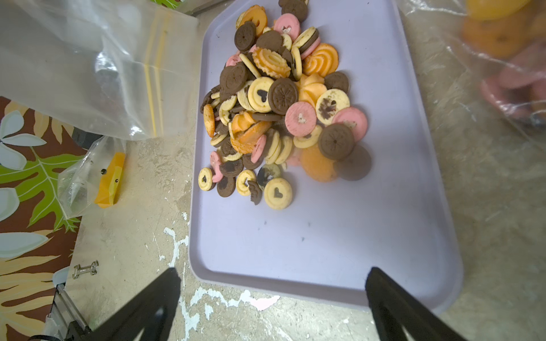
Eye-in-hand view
- Does reaching the lavender tray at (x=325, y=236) mean moving the hand left or right?
- right
- Tell me the gap between the fingertips and the cookies.
- 14.0 cm
- if the hand moves 4 cm straight ahead, does it still fall short of the lavender tray
- yes
